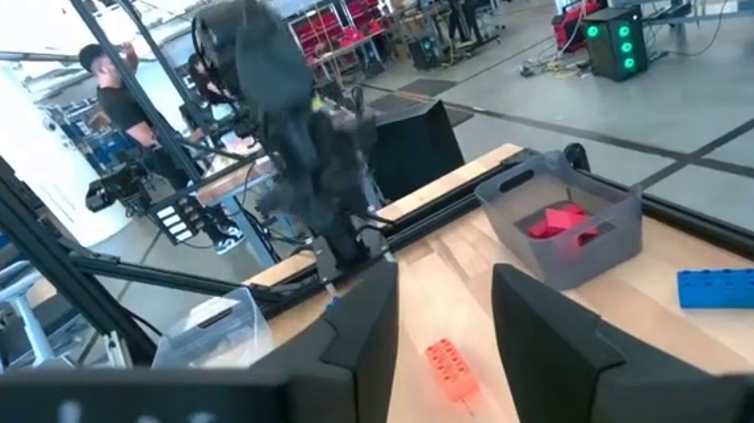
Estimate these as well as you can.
Input: To guard the blue block near x=712, y=288 against a sideways collision with the small orange studded plastic brick near x=449, y=365, on which side of the blue block near x=712, y=288 should a bumper go, left or right?
Output: left
Input: In a y-up frame laid over the photo, is the y component of the offset vector from the blue block near x=712, y=288 toward the small orange studded plastic brick near x=449, y=365 positive or negative?
Output: negative
Input: So that the arms' paths don't cross, which object should the left-hand arm in the image handle, the blue block near x=712, y=288 or the small orange studded plastic brick near x=449, y=365?
Output: the small orange studded plastic brick
